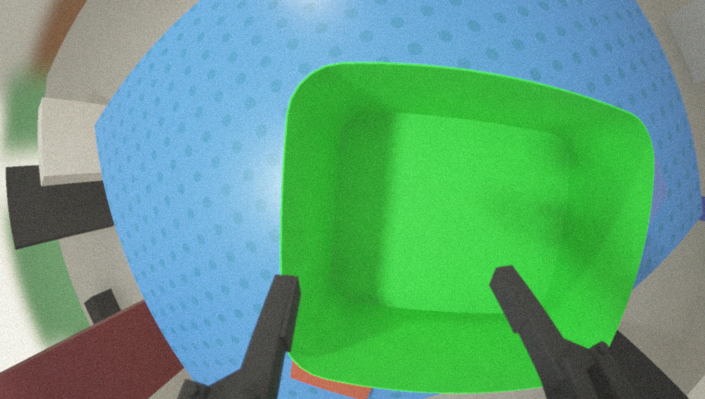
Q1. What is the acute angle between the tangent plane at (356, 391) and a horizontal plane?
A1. 0 degrees

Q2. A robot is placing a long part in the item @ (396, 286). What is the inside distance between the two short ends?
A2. 367 millimetres

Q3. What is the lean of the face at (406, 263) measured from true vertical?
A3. 90 degrees

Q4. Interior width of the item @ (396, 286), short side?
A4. 293 millimetres

